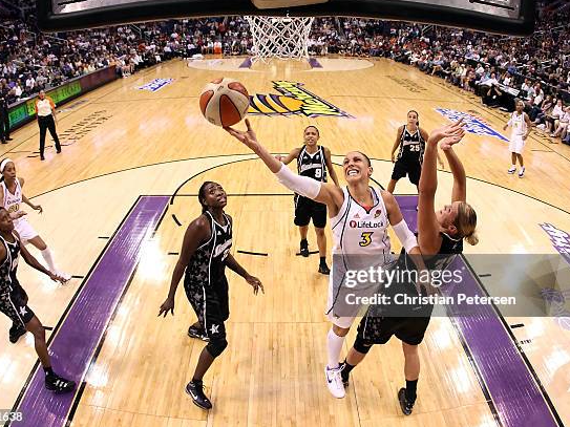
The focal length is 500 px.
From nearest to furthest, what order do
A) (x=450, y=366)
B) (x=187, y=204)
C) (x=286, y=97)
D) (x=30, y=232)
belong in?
(x=450, y=366), (x=30, y=232), (x=187, y=204), (x=286, y=97)

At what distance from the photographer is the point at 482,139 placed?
12.4m

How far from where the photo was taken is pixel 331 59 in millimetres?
26702

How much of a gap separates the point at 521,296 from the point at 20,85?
52.4 feet

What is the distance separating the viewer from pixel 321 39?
97.5 feet

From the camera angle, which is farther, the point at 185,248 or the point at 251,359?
the point at 251,359

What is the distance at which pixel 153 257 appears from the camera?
21.4ft

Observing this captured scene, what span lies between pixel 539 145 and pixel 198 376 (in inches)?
435

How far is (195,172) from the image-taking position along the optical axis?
951cm

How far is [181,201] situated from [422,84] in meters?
14.7

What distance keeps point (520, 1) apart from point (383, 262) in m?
2.06

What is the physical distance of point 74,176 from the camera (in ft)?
31.0

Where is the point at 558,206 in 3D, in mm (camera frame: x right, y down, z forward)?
(4549, -122, 8413)

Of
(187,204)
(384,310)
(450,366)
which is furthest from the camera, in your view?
(187,204)

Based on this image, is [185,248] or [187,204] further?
[187,204]

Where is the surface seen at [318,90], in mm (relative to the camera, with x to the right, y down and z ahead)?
(1172, -4295, 17538)

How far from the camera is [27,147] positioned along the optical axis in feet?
37.6

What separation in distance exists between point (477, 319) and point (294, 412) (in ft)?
7.83

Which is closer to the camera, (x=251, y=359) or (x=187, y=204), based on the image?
(x=251, y=359)

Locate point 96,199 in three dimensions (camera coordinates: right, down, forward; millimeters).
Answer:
(-3169, -229, 8336)

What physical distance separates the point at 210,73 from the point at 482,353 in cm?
1889

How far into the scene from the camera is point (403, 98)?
1706 cm

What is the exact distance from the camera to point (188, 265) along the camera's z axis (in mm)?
3863
